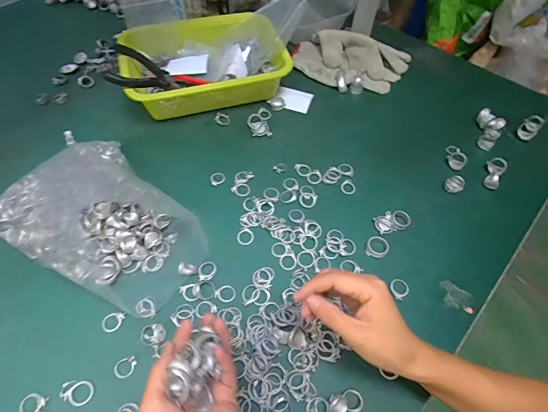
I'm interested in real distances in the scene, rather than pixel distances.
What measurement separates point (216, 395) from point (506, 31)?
1.59 meters

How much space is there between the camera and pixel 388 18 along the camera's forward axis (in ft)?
7.05

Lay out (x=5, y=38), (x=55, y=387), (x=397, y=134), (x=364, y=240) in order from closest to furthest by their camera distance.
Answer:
(x=55, y=387) → (x=364, y=240) → (x=397, y=134) → (x=5, y=38)

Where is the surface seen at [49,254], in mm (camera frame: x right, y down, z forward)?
(-263, 57, 418)

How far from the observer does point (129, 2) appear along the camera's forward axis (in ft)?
2.63

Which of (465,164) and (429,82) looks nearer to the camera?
(465,164)

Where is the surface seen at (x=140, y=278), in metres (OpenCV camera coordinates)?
(-0.165, 0.090, 0.443)

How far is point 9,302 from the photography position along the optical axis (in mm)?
433

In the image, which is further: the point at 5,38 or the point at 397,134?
the point at 5,38

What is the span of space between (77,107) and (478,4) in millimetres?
1580

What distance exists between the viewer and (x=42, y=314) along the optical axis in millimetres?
431

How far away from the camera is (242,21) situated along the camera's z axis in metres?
0.65

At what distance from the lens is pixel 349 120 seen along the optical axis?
2.054ft

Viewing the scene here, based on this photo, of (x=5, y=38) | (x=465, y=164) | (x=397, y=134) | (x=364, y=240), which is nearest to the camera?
(x=364, y=240)

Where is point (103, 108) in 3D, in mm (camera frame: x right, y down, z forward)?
(-295, -167, 618)

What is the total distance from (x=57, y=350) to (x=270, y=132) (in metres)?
0.41

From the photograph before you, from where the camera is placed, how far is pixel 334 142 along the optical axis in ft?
1.94

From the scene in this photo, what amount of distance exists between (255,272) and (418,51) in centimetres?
58.1

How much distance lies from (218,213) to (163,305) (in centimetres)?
14.1

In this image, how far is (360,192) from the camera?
0.53 meters

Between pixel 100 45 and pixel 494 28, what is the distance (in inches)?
55.68

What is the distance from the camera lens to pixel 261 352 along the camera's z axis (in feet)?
1.28
